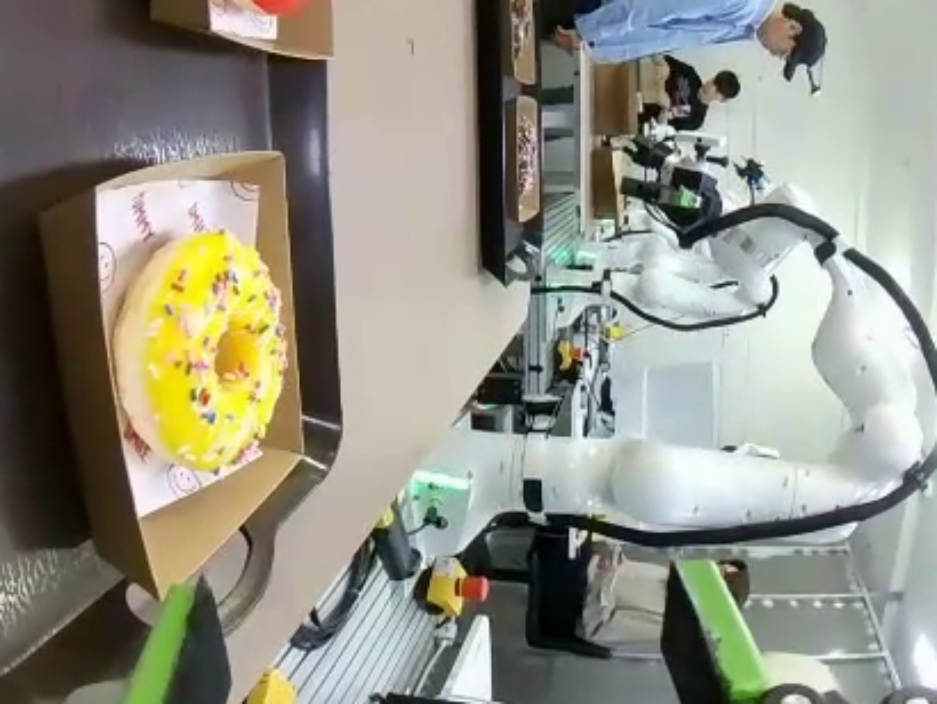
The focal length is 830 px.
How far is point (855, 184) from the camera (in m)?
4.786
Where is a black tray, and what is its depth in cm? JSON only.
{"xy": [17, 81], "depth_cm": 23.4}
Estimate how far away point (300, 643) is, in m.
0.789
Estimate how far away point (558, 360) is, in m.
2.820
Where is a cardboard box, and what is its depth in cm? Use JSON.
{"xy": [158, 549], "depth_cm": 27.8}
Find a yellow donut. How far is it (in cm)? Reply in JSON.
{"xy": [199, 357], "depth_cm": 28.7}
